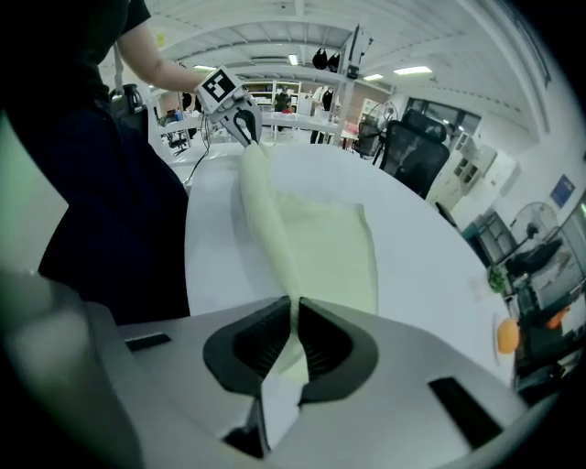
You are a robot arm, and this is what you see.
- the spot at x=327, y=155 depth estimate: 49.9 centimeters
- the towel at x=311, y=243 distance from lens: 19.5 centimeters
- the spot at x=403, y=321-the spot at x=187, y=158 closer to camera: The spot at x=403, y=321
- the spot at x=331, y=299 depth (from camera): 14.8 centimeters
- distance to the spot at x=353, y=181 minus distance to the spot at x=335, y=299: 23.1 centimeters
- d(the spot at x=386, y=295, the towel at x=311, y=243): 14.0 centimeters
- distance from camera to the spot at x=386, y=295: 17.3 centimeters
